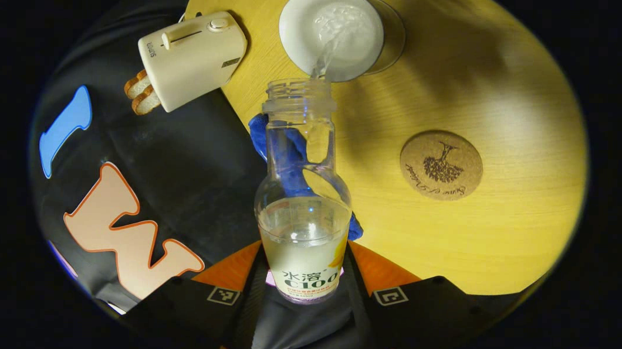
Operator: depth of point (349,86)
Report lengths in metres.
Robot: approximately 0.172 m
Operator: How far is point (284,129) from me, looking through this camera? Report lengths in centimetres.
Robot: approximately 8.8 cm
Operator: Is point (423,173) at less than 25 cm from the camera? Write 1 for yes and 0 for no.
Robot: 1
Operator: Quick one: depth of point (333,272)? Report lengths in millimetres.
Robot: approximately 114 mm
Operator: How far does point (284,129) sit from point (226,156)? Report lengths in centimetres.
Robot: approximately 38.6 cm
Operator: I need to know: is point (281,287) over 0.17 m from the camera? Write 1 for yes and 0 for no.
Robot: 0
